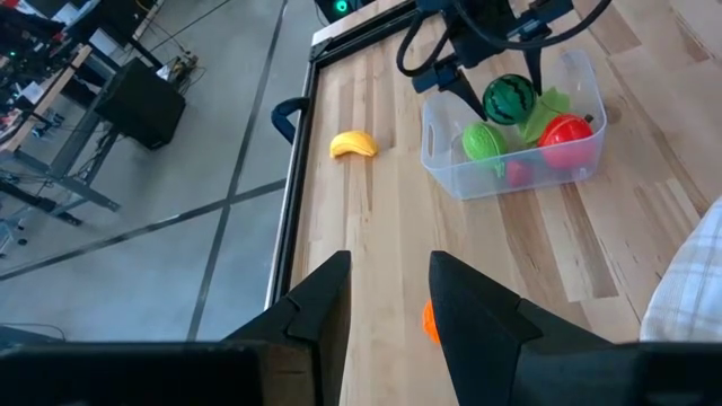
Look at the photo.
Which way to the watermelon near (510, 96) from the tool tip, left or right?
right
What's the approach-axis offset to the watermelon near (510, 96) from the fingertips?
roughly 353 mm
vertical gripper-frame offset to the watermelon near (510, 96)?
30 mm up
